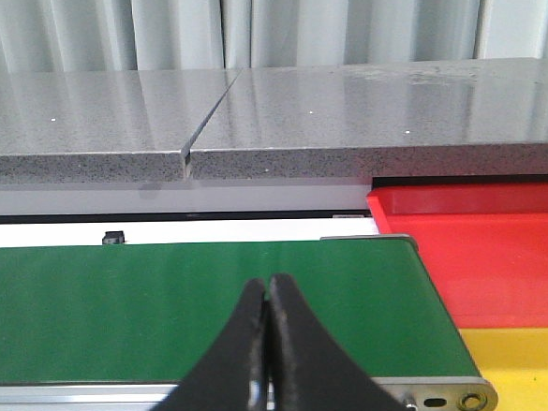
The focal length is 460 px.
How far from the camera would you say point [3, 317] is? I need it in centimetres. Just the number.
31.3
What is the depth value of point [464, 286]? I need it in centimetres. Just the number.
43.6
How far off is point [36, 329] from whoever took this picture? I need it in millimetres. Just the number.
301
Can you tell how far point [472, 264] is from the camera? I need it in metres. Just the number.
0.470
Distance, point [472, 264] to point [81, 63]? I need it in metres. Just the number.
1.042
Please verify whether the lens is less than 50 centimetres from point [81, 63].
No.
